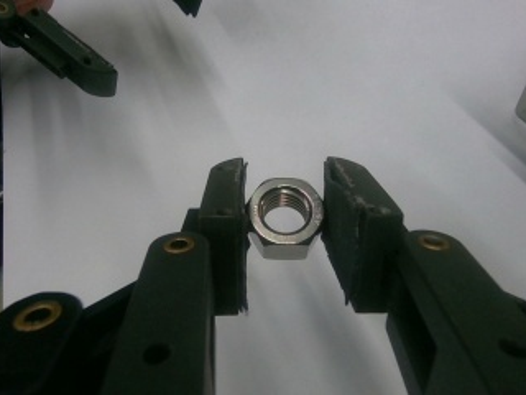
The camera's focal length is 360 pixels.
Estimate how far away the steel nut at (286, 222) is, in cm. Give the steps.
Actual span ≈ 2.1 cm
Endpoints: (286, 178), (286, 259)
Span in pixels = 259 - 178 = 81 px
Depth = focal length × actual span / span in pixels = 360 × 2.1 / 81 = 9.3 cm
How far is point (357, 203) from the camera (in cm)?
7.6
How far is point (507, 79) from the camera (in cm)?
16.2
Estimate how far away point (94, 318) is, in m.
0.06
